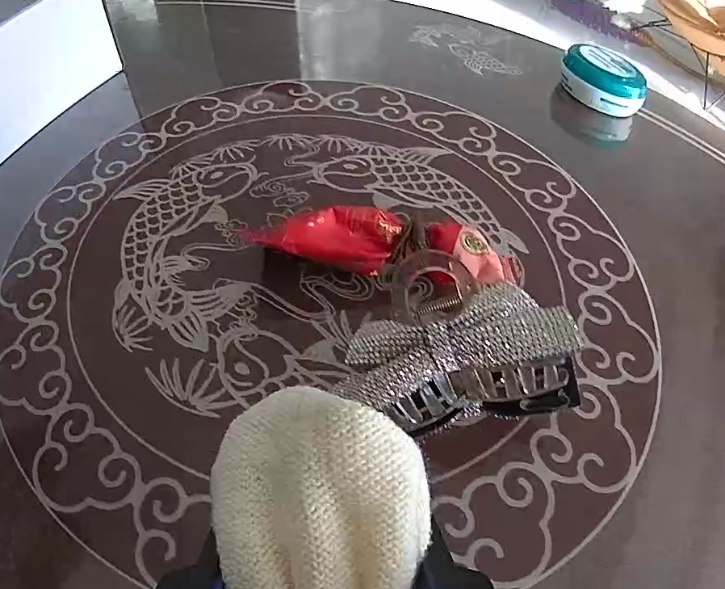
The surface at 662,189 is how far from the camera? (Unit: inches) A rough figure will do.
12 inches
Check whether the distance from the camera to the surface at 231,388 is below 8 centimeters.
no
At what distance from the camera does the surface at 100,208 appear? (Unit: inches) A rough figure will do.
11 inches
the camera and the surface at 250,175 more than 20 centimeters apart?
yes
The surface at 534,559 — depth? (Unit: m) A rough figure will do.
0.16 meters
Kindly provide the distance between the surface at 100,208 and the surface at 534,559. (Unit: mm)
291 millimeters
